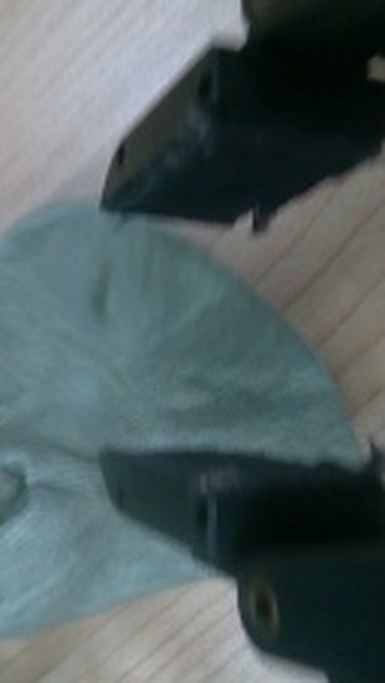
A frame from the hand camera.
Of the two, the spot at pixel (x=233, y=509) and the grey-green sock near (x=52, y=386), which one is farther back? grey-green sock near (x=52, y=386)
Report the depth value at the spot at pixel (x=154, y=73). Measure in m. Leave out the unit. 0.159
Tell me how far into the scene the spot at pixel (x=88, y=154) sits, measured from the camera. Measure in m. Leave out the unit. 0.158
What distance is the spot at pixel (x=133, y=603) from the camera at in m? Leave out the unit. 0.144
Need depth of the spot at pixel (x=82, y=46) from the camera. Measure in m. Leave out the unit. 0.161
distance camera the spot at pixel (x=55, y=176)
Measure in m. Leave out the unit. 0.157
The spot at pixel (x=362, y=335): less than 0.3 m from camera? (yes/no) Yes
